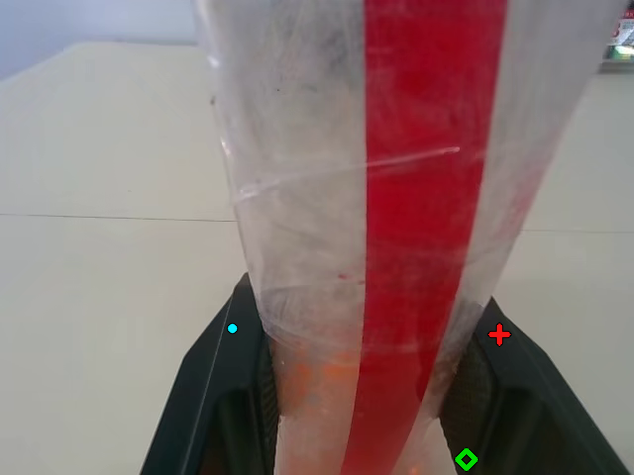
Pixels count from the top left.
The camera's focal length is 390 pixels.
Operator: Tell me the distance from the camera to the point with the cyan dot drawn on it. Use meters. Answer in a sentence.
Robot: That's 0.065 m.
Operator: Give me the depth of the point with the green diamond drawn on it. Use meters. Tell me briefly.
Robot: 0.064 m or so.
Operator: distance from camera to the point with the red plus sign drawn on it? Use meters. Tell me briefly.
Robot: Looks like 0.063 m.
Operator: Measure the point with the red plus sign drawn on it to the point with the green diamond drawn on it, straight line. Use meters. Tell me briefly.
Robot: Roughly 0.022 m in a straight line.
